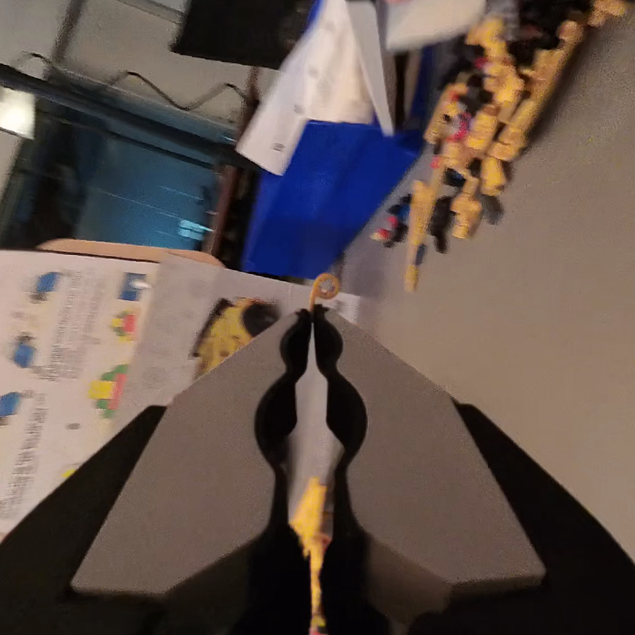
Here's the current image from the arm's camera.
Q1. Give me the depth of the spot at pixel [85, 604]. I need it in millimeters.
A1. 60

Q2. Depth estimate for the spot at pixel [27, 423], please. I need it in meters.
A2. 0.468

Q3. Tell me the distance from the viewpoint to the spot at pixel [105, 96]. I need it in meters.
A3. 4.365

